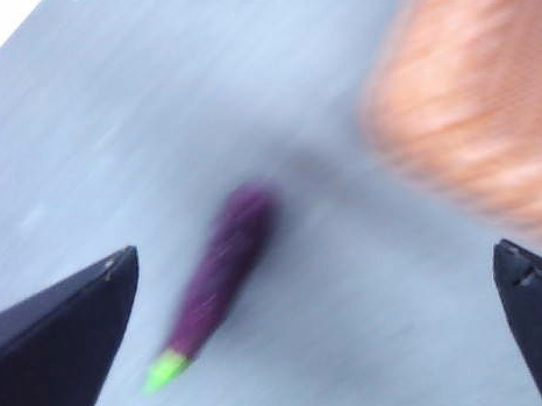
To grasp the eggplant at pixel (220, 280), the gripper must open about 3.8 centimeters.
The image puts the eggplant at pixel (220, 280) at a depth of 38.9 centimeters.
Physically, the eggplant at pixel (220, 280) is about 15.6 centimeters in length.
